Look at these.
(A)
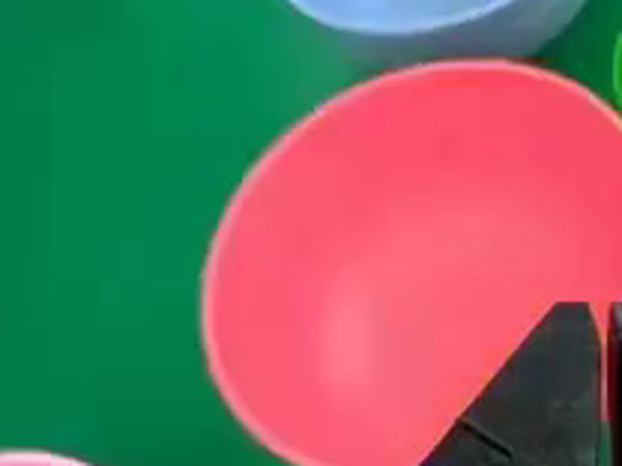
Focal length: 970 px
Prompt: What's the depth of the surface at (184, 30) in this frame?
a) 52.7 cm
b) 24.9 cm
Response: a

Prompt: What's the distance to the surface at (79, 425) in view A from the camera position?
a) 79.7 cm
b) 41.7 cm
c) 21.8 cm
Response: b

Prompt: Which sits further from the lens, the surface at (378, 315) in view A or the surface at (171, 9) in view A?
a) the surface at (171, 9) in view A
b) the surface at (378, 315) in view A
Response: a

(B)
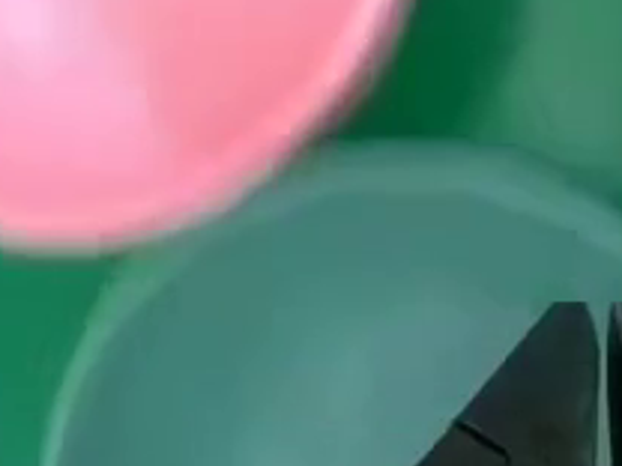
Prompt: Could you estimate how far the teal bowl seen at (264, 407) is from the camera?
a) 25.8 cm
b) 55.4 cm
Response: a

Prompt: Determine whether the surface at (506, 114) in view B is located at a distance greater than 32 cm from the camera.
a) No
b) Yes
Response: a

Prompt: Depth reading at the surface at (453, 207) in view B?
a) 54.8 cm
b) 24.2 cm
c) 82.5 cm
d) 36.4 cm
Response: b

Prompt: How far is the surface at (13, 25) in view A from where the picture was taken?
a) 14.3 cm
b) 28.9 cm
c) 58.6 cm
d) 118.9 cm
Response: c

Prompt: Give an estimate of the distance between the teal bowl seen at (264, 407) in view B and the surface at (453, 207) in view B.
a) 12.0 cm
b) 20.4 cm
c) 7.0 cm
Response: c

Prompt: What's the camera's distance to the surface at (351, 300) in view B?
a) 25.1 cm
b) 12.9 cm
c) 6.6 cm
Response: a

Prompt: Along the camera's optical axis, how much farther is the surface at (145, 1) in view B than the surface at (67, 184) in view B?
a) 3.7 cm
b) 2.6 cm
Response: a

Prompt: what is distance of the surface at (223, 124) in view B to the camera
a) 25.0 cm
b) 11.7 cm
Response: a

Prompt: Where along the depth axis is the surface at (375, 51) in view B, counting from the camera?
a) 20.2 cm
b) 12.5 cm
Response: a

